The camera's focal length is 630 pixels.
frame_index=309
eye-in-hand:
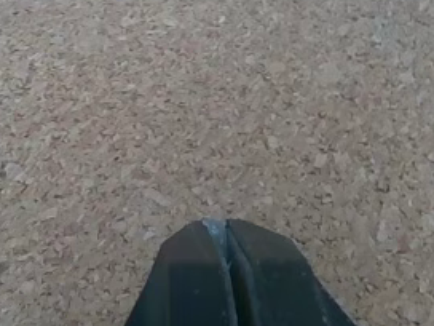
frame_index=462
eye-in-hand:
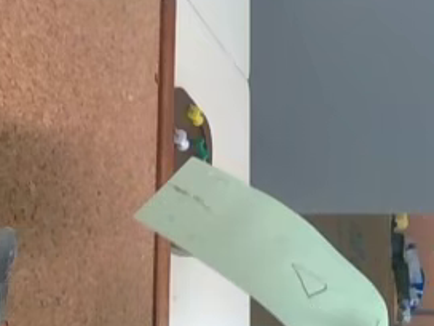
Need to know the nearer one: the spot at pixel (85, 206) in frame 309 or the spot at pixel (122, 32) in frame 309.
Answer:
the spot at pixel (85, 206) in frame 309
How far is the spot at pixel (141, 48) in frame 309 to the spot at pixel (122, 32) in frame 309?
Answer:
approximately 0.3 inches
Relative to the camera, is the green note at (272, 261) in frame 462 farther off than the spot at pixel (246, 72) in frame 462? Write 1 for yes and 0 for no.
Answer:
0
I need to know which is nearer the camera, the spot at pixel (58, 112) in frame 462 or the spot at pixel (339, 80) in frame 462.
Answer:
the spot at pixel (58, 112) in frame 462
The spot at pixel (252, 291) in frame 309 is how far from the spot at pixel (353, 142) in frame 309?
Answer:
approximately 2.2 inches
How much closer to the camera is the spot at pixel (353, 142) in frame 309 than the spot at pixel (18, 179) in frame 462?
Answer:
2.1 inches
